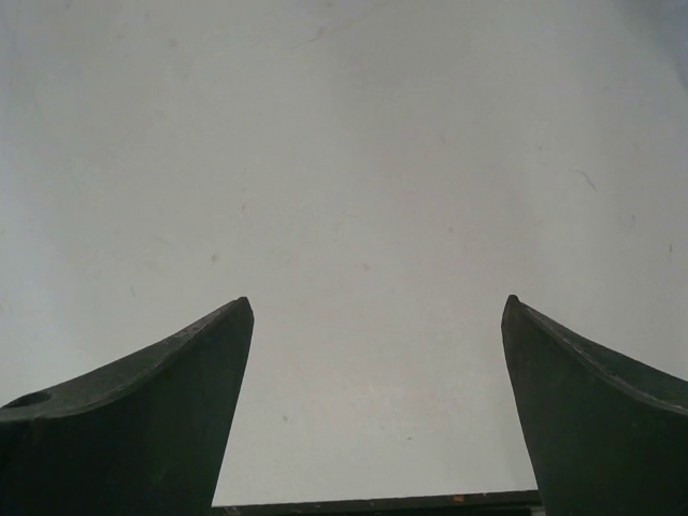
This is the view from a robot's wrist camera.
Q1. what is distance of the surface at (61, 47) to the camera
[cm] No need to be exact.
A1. 45 centimeters or so.

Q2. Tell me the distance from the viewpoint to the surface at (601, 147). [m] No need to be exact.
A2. The surface at (601, 147) sits about 0.30 meters away.

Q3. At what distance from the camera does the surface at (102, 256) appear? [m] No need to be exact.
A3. I'd estimate 0.48 meters.

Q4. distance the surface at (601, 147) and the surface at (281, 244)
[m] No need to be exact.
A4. Around 0.26 meters.

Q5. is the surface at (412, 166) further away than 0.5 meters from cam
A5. No

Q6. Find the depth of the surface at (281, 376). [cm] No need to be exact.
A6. I'd estimate 43 centimeters.

